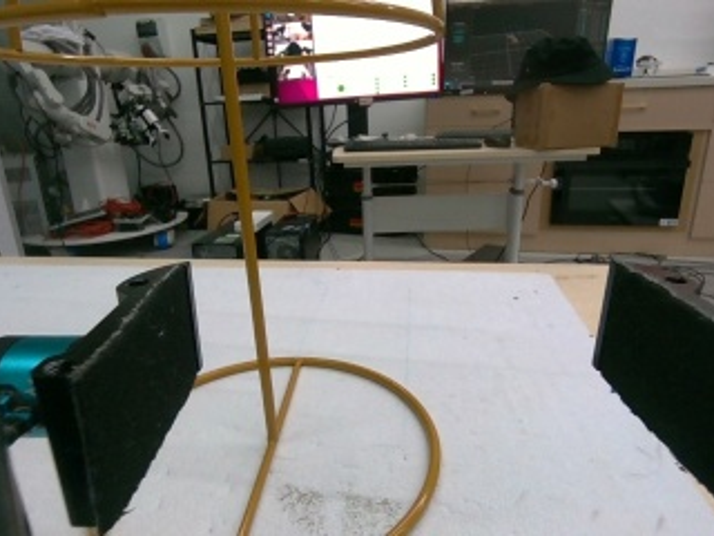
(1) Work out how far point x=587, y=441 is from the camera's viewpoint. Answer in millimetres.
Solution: 232
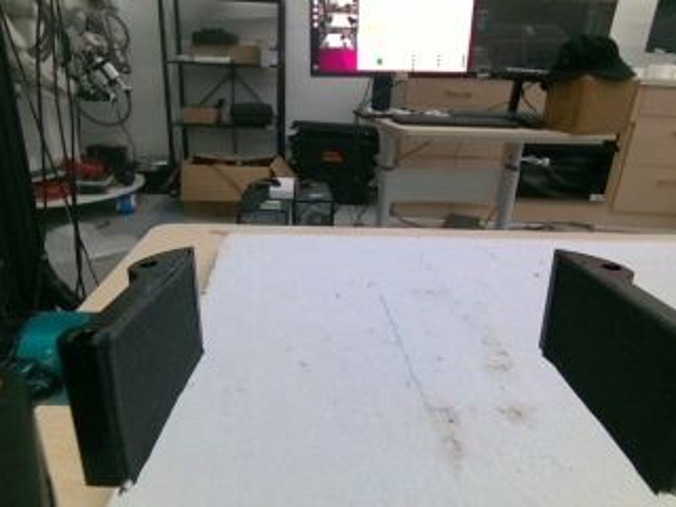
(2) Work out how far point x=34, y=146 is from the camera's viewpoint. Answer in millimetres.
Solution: 2424
